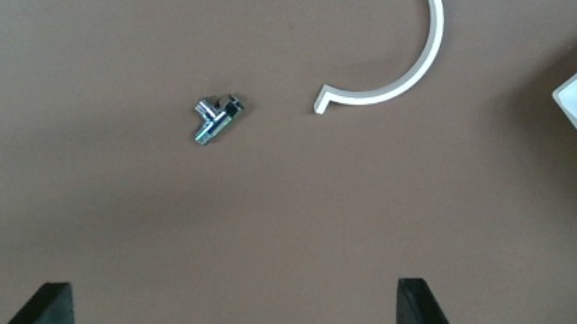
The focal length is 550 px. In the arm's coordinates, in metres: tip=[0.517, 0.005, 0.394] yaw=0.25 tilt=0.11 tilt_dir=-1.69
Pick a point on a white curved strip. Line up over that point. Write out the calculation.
White curved strip: pixel (437, 13)
Spot straight below the gripper: (278, 71)
Error right in the image ≈ 0.155 m
Error up in the image ≈ 0.056 m
Image right, in the arm's axes = (cos(yaw), sin(yaw)) = (cos(0.25), sin(0.25)) = (0.969, 0.247)
Image up, in the arm's axes = (-sin(yaw), cos(yaw)) = (-0.247, 0.969)
Move = error right * image right + error up * image up = 0.155 * (0.969, 0.247) + 0.056 * (-0.247, 0.969) = (0.136, 0.093) m
New position = tip + move = (0.517, 0.005) + (0.136, 0.093) = (0.653, 0.098) m
Distance to move = sqrt(0.136^2 + 0.093^2) = 0.165 m
Lined up already (within 0.02 m)? 0.165 >= 0.02, so no
